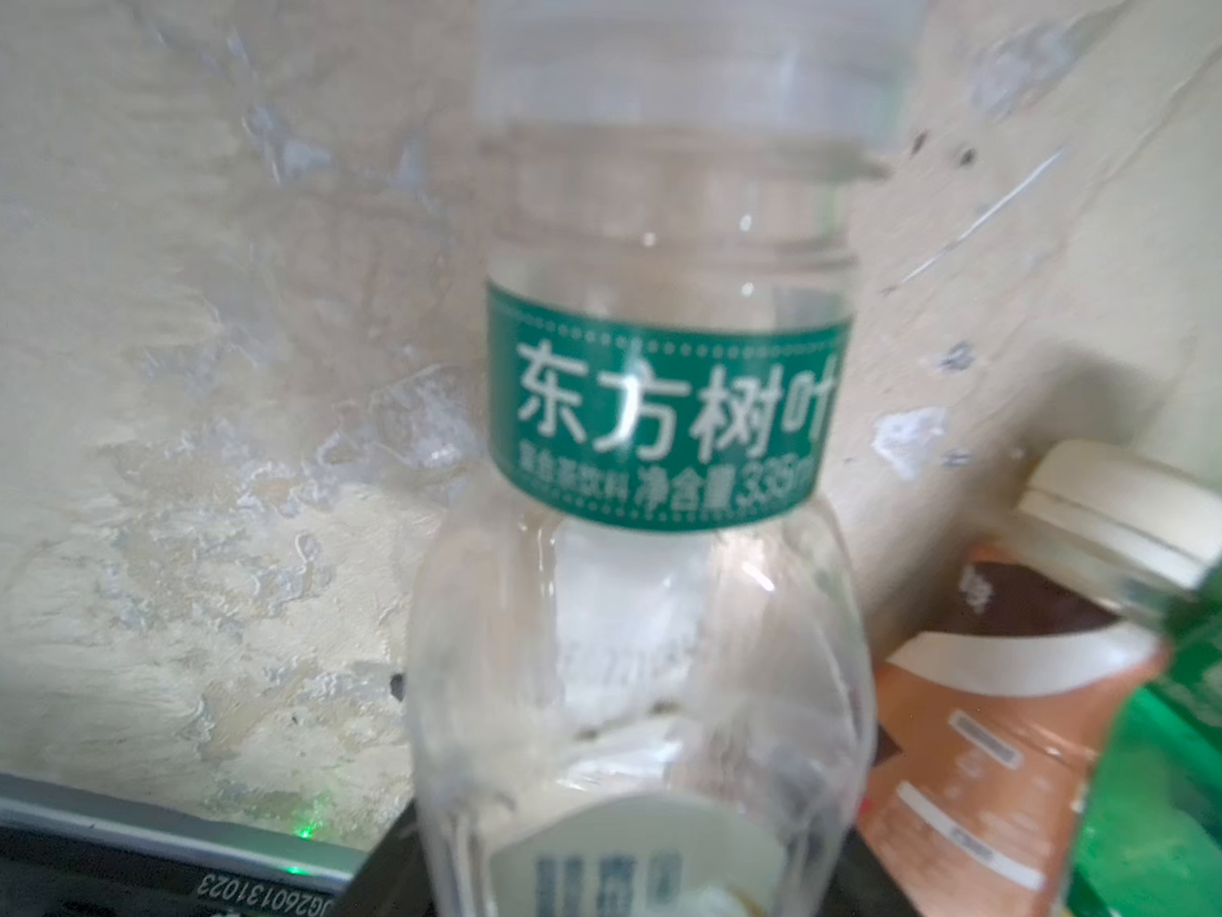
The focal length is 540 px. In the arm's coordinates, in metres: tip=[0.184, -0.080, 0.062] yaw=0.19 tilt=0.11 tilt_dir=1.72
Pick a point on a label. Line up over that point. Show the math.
Label: at (1001, 693)
Going straight down, the gripper lands at: (611, 592)
Error right in the image ≈ 0.081 m
Error up in the image ≈ 0.001 m
Image right, in the arm's axes = (cos(yaw), sin(yaw)) = (cos(0.19), sin(0.19)) = (0.982, 0.189)
Image up, in the arm's axes = (-sin(yaw), cos(yaw)) = (-0.189, 0.982)
Move = error right * image right + error up * image up = 0.081 * (0.982, 0.189) + 0.001 * (-0.189, 0.982) = (0.079, 0.016) m
New position = tip + move = (0.184, -0.080) + (0.079, 0.016) = (0.263, -0.064) m
Length of the move = sqrt(0.079^2 + 0.016^2) = 0.081 m
Already lined up (within 0.02 m)? 0.081 >= 0.02, so no
